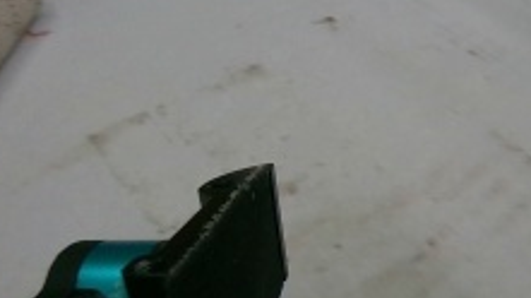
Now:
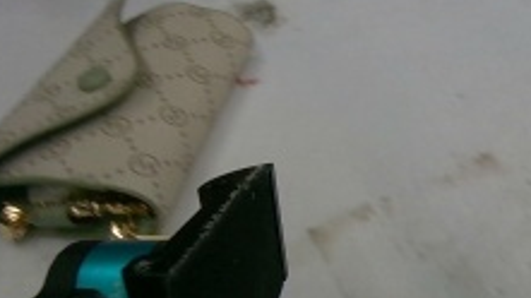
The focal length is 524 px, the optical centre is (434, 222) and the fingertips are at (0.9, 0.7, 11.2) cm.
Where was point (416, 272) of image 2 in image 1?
[184, 154]
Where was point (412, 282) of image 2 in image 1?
[180, 162]
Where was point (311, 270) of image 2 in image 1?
[89, 162]
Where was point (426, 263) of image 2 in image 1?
[193, 146]
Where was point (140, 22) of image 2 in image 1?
out of view
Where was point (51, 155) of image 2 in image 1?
out of view
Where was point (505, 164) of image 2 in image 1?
[271, 71]
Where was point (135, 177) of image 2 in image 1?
out of view
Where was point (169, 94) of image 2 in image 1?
out of view
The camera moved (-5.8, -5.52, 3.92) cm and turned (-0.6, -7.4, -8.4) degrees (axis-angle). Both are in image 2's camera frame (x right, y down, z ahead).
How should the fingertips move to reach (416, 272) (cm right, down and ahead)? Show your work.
In image 1: (184, 154)
Lens distortion: small
Without the rotation = (184, 154) rotated by (0.6, 7.4, 8.4) degrees = (274, 123)
Disparity in y = 123 - 272 = -149 px
Pixels from centre = 123 - 222 = -99 px
Depth = (focal length * move down - pixels from centre * move ahead) / disparity = (524 * (-5.52) - (-99) * 3.92) / (-149) = (-2892.48 - (-388.08)) / (-149) = -2504.4 / (-149) = 16.8 cm
Right of the camera = (x - centre x) * depth / focal length = (416 - 434) * 16.8 / 524 = -0.6 cm
Down from the camera = (y - centre y) * depth / focal length = (272 - 222) * 16.8 / 524 = 1.6 cm
From the fingertips = (right, down, depth) - fingertips = (-0.6, 1.6, 16.8) - (0.9, 0.7, 11.2) = (-1.5, 0.9, 5.6) cm
Between the fingers? no
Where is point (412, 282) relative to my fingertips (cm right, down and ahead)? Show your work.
In image 1: (180, 162)
Lens distortion: small
Without the rotation = (180, 162) rotated by (0.6, 7.4, 8.4) degrees = (270, 130)
Disparity in y = 130 - 282 = -152 px
Pixels from centre = 130 - 222 = -92 px
Depth = (focal length * move down - pixels from centre * move ahead) / disparity = (524 * (-5.52) - (-92) * 3.92) / (-152) = (-2892.48 - (-360.64)) / (-152) = -2531.84 / (-152) = 16.7 cm
Right of the camera = (x - centre x) * depth / focal length = (412 - 434) * 16.7 / 524 = -0.7 cm
Down from the camera = (y - centre y) * depth / focal length = (282 - 222) * 16.7 / 524 = 1.9 cm
From the fingertips = (right, down, depth) - fingertips = (-0.7, 1.9, 16.7) - (0.9, 0.7, 11.2) = (-1.6, 1.2, 5.5) cm
Between the fingers? no
